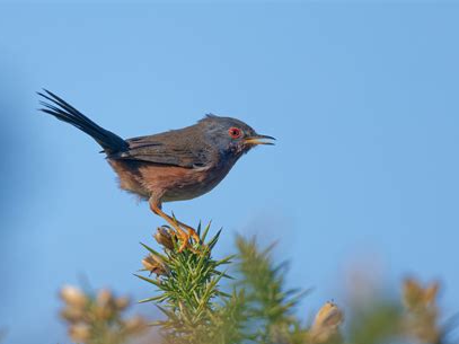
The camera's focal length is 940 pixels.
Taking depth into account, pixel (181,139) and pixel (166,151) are 0.7 inches apart.
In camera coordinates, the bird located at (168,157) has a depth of 18.8 inches.
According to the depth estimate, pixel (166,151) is 18.9 inches from the camera.
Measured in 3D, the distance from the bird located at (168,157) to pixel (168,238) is 7.1 inches.
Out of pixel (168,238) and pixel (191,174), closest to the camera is pixel (168,238).
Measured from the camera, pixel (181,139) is 19.5 inches away.
